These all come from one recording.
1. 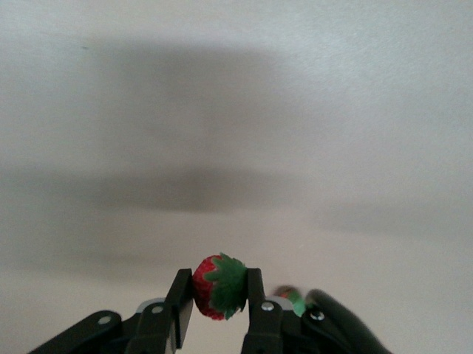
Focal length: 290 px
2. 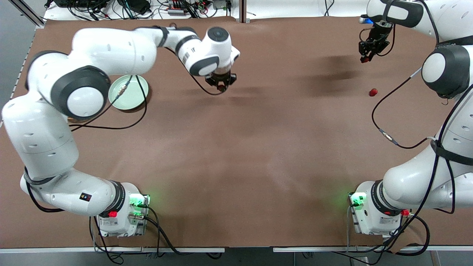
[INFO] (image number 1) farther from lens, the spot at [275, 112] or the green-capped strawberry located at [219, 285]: The spot at [275, 112].
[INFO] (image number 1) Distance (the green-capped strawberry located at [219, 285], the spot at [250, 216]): 5.2 inches.
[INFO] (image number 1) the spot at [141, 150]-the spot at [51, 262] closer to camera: The spot at [141, 150].
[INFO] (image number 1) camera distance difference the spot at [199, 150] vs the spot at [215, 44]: 1.3 inches.
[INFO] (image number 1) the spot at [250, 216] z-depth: 10.7 inches.
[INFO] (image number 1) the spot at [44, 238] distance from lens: 11.7 inches.
